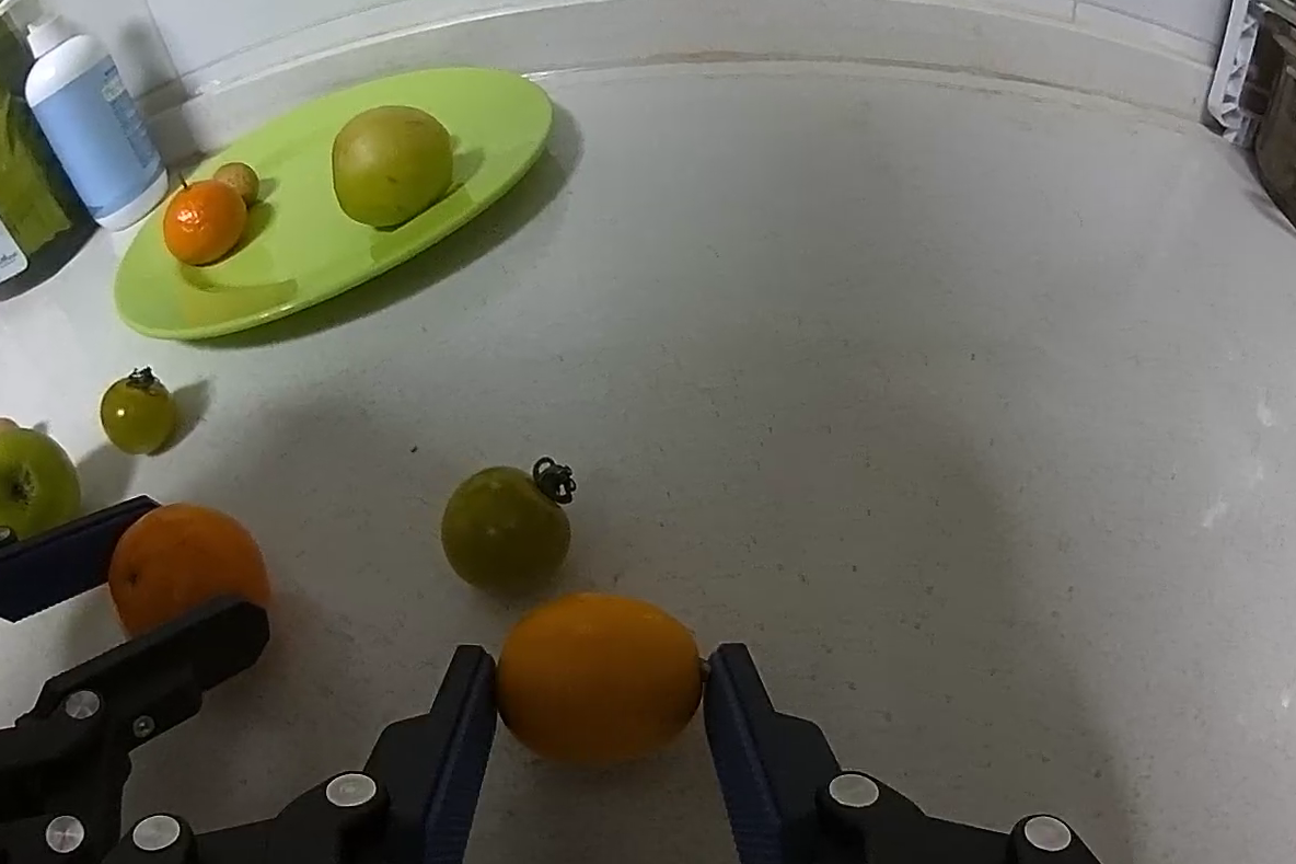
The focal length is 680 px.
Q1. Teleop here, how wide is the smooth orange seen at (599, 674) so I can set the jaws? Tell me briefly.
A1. I'd say 3.5 centimetres.

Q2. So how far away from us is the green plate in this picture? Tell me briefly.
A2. 25.5 centimetres or so.

